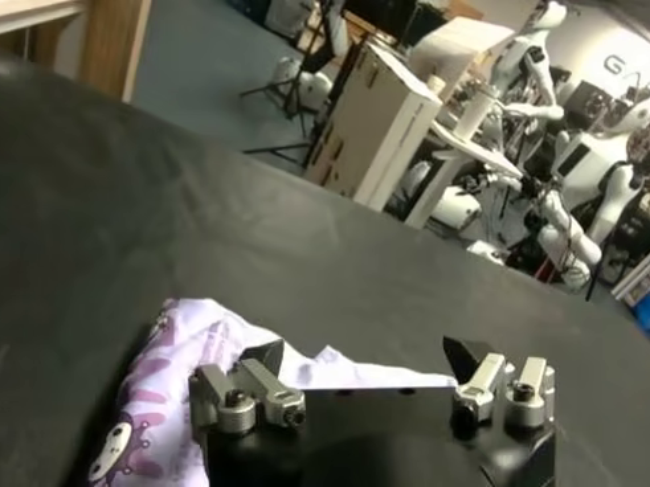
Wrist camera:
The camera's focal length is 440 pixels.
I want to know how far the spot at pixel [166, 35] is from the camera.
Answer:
3.64 m
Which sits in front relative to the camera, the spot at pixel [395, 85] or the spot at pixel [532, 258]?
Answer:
the spot at pixel [395, 85]
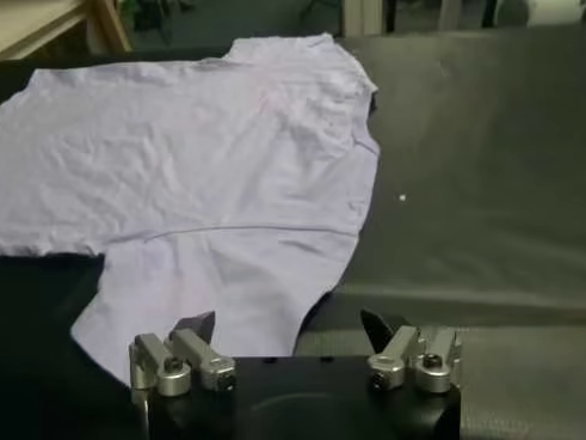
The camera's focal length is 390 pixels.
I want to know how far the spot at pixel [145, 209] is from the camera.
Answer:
0.36 m
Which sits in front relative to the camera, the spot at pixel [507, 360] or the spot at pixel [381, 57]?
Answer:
the spot at pixel [507, 360]
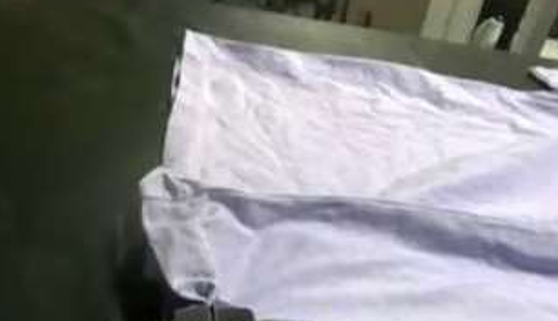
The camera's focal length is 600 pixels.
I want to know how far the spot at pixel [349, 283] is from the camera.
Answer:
0.28 m
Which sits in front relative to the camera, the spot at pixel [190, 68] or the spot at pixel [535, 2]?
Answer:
the spot at pixel [190, 68]
